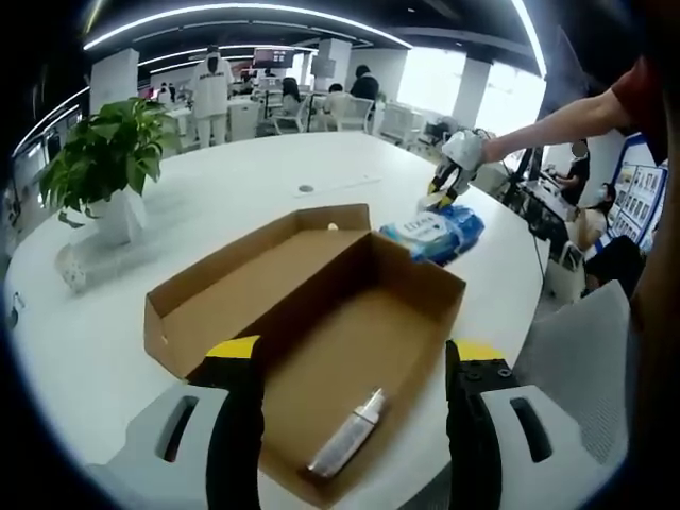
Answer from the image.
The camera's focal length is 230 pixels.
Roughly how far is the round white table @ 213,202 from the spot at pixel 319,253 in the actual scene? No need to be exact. About 360 millimetres, straight-line.
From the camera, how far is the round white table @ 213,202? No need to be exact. 464 millimetres or so.
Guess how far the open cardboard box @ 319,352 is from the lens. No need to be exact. The depth is 254 millimetres.
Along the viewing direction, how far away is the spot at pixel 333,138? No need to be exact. Estimated at 1018 millimetres.
